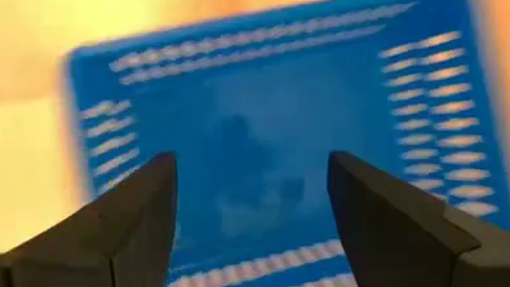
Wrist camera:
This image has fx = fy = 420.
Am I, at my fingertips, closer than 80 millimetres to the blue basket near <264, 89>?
No.
